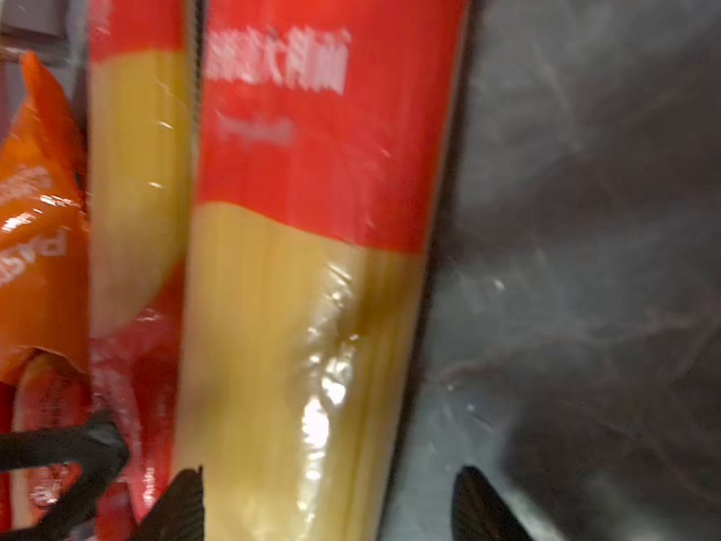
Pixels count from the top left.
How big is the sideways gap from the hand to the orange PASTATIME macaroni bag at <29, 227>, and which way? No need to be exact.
7 in left

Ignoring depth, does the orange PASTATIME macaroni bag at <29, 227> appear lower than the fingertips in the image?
no

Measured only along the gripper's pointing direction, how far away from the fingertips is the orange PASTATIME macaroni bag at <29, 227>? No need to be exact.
8 in

